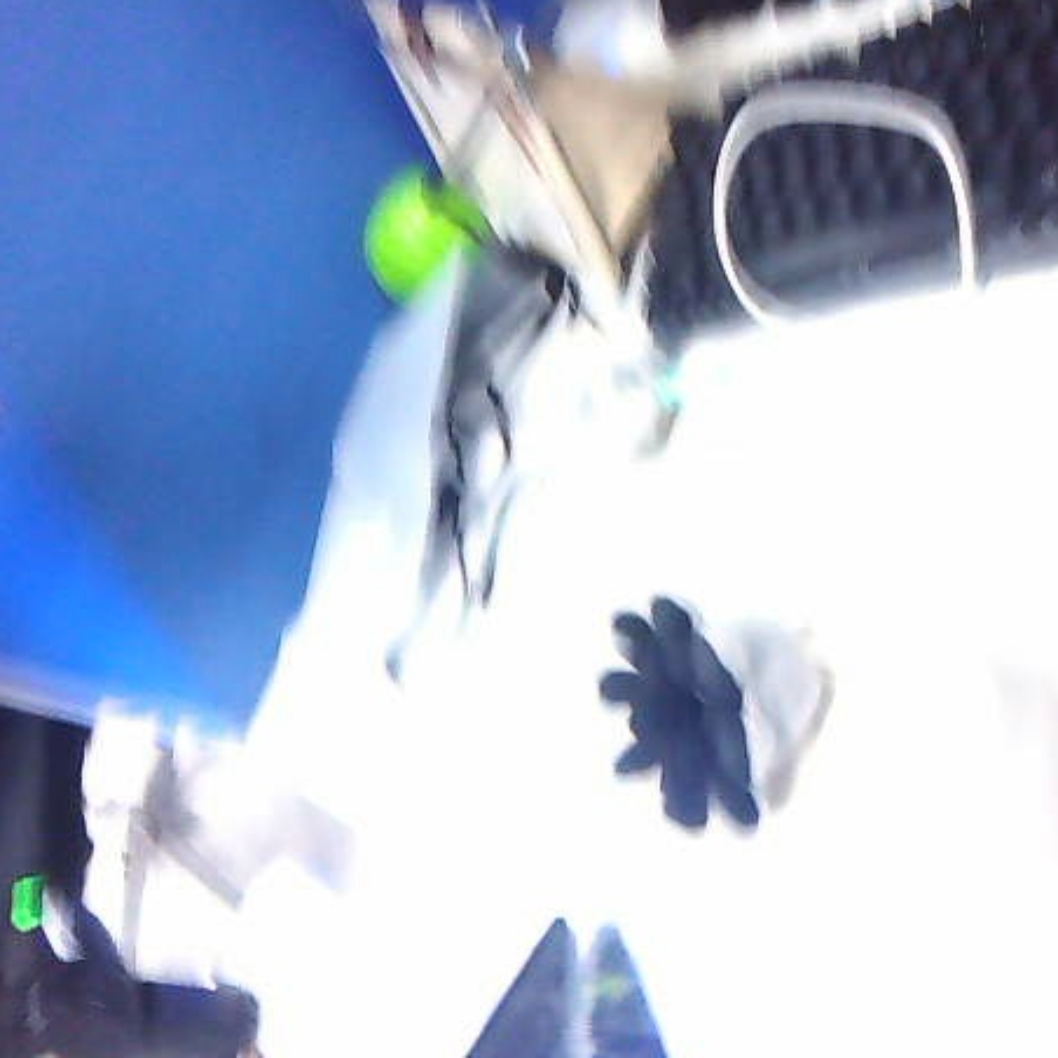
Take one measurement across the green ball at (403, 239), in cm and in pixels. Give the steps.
Physical size ≈ 7.2 cm
Edge pixels: (373, 270), (453, 190)
Size in pixels = √((453 - 373)² + (270 - 190)²) = 113 px
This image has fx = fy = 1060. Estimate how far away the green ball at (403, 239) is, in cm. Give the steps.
Distance = focal length · physical size / size in pixels = 1060 · 7.2 / 113 = 67.5 cm
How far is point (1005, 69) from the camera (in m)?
0.44
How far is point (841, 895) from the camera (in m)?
0.39
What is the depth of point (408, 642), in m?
0.62
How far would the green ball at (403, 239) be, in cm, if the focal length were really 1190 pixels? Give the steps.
Distance = focal length · physical size / size in pixels = 1190 · 7.2 / 113 = 75.8 cm
